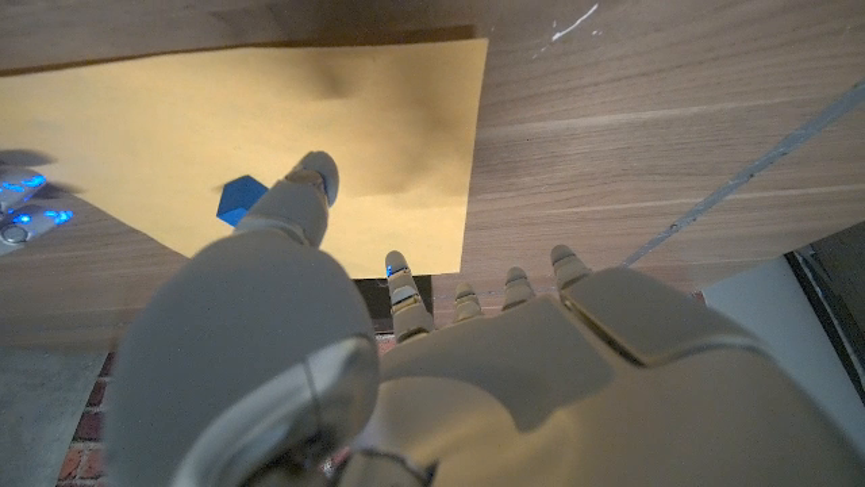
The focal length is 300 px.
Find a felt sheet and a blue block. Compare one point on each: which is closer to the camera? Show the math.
Felt sheet: pixel (203, 122), depth ≈ 17.7 cm
Blue block: pixel (239, 200), depth ≈ 21.7 cm
Compare the depths: 17.7 < 21.7
Closer to the camera: felt sheet
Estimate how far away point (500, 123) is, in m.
0.19
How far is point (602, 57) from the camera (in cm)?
15.5
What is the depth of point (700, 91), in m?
0.18
